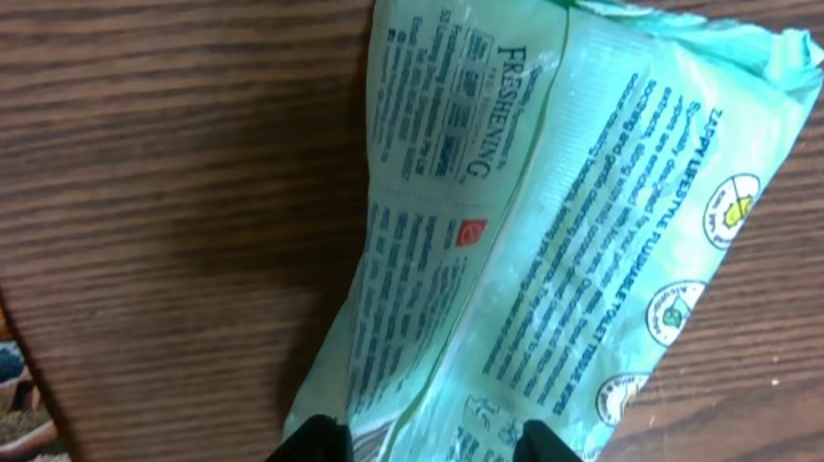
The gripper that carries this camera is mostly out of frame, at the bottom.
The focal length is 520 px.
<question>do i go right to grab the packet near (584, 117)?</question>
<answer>Yep</answer>
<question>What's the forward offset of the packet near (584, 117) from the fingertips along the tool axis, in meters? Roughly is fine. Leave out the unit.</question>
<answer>0.01</answer>
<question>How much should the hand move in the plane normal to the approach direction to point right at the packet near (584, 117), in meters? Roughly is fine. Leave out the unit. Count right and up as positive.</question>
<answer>(0.02, 0.06)</answer>
